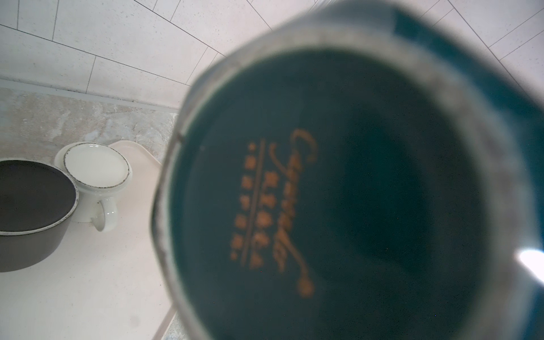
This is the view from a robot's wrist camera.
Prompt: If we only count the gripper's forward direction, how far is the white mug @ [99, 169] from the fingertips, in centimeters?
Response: About 17.8 cm.

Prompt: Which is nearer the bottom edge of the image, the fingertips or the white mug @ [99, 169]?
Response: The fingertips.

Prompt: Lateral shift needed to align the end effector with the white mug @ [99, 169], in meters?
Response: 0.218 m left.

